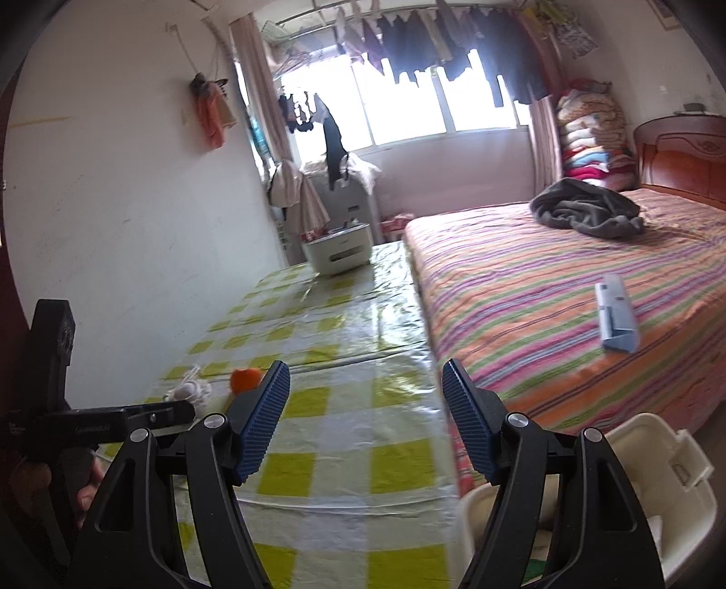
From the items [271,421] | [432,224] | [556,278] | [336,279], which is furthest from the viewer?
[432,224]

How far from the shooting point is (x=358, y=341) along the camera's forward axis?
1.478ft

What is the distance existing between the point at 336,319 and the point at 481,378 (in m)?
0.322

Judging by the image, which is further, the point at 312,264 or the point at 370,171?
the point at 370,171

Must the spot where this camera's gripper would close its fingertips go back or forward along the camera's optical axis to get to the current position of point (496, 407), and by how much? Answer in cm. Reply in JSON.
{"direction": "back", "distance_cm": 4.7}

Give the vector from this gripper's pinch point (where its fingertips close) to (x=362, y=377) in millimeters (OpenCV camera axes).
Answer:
(-3, 69, 230)

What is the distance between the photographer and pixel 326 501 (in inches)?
7.61

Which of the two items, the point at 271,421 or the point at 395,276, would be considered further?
the point at 395,276

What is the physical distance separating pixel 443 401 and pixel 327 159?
75.20 inches

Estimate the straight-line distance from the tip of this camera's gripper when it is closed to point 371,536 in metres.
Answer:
0.148

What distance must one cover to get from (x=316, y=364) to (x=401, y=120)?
265.9cm

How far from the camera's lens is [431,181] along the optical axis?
8.187ft

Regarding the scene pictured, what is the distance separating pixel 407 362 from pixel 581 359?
0.228 metres

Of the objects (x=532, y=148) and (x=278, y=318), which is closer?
(x=278, y=318)

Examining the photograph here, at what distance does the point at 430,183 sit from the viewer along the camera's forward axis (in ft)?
8.212

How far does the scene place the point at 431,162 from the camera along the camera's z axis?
2.426m

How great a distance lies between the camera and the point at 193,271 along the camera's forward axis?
0.908 metres

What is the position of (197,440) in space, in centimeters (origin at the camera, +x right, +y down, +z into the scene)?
(-4.9, 4.2, 6.3)

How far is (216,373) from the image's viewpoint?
0.452m

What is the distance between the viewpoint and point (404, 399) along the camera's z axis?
298mm

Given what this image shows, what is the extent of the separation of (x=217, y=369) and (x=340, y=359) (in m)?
0.252

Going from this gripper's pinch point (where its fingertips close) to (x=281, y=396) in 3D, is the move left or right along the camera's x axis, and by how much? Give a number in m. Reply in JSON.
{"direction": "left", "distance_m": 0.035}

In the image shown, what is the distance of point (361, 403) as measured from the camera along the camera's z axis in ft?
1.022

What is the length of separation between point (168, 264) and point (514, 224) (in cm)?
122.8

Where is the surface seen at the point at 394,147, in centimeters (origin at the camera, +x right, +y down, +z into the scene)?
(29.0, -144.4, 240.1)

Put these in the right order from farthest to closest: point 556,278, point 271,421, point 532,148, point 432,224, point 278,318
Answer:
point 532,148 → point 432,224 → point 278,318 → point 556,278 → point 271,421

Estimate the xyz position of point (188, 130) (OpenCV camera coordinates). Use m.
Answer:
(-0.777, -0.738, 0.884)
